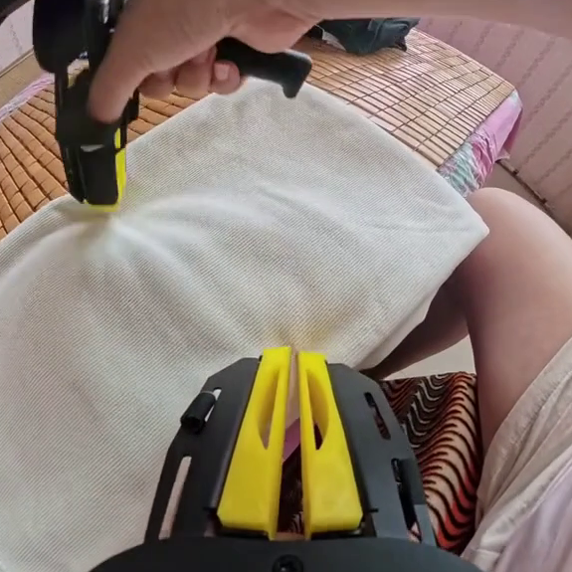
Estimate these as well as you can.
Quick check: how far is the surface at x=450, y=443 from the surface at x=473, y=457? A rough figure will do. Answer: ~29 millimeters
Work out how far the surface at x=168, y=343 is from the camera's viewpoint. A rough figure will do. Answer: ~158 millimeters
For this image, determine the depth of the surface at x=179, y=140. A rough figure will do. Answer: ~218 millimeters
